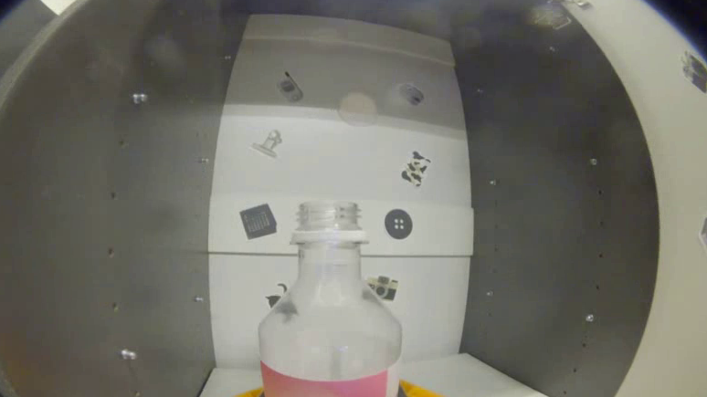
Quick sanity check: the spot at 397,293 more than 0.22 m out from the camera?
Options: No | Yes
Yes

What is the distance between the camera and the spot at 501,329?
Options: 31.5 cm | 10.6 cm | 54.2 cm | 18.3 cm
31.5 cm

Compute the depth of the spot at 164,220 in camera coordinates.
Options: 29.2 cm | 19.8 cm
19.8 cm

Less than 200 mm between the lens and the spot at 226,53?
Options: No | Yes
No

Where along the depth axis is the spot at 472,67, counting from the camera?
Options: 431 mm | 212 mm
431 mm

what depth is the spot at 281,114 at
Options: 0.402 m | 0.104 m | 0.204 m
0.402 m

